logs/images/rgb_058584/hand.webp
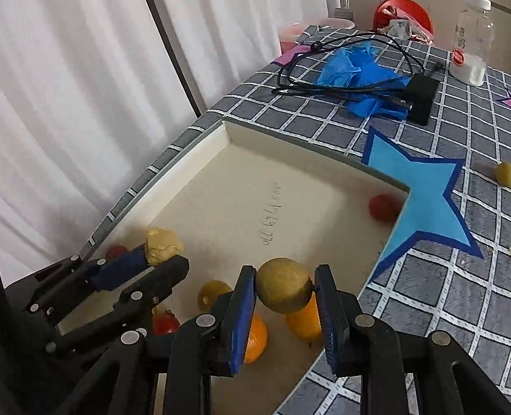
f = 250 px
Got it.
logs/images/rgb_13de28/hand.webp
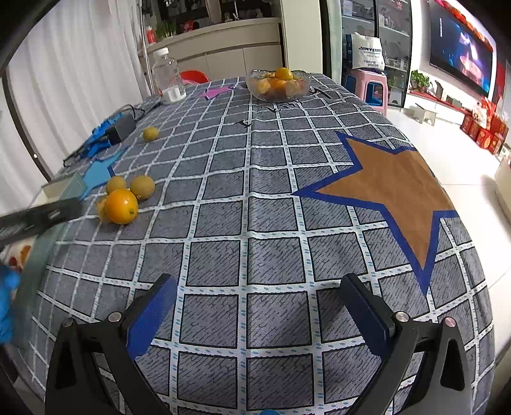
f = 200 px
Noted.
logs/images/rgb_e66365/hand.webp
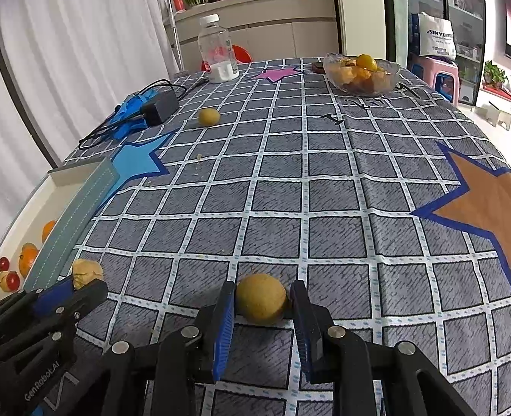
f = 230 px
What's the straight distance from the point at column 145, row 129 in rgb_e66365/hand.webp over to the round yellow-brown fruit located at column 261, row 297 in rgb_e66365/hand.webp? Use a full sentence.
The estimated distance from the round yellow-brown fruit located at column 261, row 297 in rgb_e66365/hand.webp to the point at column 145, row 129 in rgb_e66365/hand.webp is 36.6 centimetres.
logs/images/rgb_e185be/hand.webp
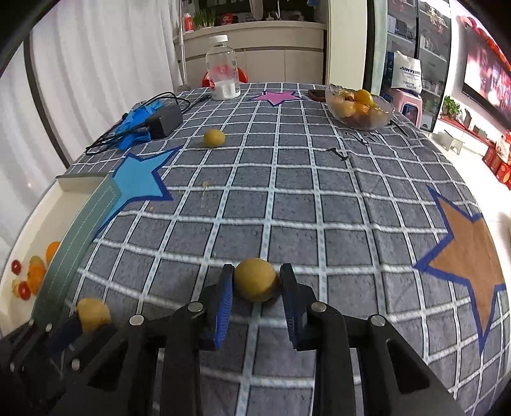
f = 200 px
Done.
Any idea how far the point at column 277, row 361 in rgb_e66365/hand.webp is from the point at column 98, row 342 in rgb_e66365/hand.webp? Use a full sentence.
Taking depth into account, the point at column 277, row 361 in rgb_e66365/hand.webp and the point at column 98, row 342 in rgb_e66365/hand.webp are 12.8 centimetres apart.
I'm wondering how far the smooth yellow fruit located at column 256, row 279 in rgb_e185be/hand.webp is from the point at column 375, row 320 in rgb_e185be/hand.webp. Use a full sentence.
Measured in 3D, the distance from the point at column 375, row 320 in rgb_e185be/hand.webp to the smooth yellow fruit located at column 256, row 279 in rgb_e185be/hand.webp is 6.6 centimetres.
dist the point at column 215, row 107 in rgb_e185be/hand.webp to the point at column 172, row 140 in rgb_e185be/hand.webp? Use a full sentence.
The vector from the point at column 215, row 107 in rgb_e185be/hand.webp to the point at column 172, row 140 in rgb_e185be/hand.webp has a length of 14.7 centimetres.
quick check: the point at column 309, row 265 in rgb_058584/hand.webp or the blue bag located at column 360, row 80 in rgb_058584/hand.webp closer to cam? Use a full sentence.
Weighing the point at column 309, row 265 in rgb_058584/hand.webp against the blue bag located at column 360, row 80 in rgb_058584/hand.webp for camera distance, the nearer is the point at column 309, row 265 in rgb_058584/hand.webp.
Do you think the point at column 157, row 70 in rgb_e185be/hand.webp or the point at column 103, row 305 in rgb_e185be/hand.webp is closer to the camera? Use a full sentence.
In the depth comparison of the point at column 157, row 70 in rgb_e185be/hand.webp and the point at column 103, row 305 in rgb_e185be/hand.webp, the closer one is the point at column 103, row 305 in rgb_e185be/hand.webp.
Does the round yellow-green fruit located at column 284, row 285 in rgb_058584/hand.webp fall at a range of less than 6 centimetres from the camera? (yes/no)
no
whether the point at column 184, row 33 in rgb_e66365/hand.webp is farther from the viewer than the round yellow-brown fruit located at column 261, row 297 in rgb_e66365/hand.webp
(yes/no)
yes
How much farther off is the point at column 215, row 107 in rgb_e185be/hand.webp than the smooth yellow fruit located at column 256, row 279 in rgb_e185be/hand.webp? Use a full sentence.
The depth gap between the smooth yellow fruit located at column 256, row 279 in rgb_e185be/hand.webp and the farther point at column 215, row 107 in rgb_e185be/hand.webp is 25.6 centimetres.
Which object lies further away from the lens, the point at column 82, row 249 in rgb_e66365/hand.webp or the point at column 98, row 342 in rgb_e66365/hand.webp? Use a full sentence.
Of the point at column 82, row 249 in rgb_e66365/hand.webp and the point at column 98, row 342 in rgb_e66365/hand.webp, the camera is farther from the point at column 82, row 249 in rgb_e66365/hand.webp.
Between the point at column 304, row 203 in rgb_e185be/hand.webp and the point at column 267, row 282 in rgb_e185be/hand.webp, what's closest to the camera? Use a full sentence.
Of the point at column 304, row 203 in rgb_e185be/hand.webp and the point at column 267, row 282 in rgb_e185be/hand.webp, the shallower in depth is the point at column 267, row 282 in rgb_e185be/hand.webp.
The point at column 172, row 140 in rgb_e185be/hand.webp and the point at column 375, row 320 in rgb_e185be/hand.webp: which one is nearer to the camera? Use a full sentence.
Between the point at column 172, row 140 in rgb_e185be/hand.webp and the point at column 375, row 320 in rgb_e185be/hand.webp, the lens is nearest to the point at column 375, row 320 in rgb_e185be/hand.webp.
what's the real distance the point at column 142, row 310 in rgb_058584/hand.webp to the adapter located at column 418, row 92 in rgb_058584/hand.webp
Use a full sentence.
The segment joining the point at column 142, row 310 in rgb_058584/hand.webp and the adapter located at column 418, row 92 in rgb_058584/hand.webp has a length of 31.9 centimetres.
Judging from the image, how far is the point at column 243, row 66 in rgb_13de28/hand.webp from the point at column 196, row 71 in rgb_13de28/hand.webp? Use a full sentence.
The direct distance between the point at column 243, row 66 in rgb_13de28/hand.webp and the point at column 196, row 71 in rgb_13de28/hand.webp works out to 36.8 centimetres.
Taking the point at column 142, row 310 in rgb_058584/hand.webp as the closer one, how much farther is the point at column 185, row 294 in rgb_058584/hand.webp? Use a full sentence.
The depth gap between the point at column 142, row 310 in rgb_058584/hand.webp and the farther point at column 185, row 294 in rgb_058584/hand.webp is 7.8 centimetres.
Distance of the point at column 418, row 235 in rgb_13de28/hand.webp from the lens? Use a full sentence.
The point at column 418, row 235 in rgb_13de28/hand.webp lies at roughly 11.7 centimetres from the camera.
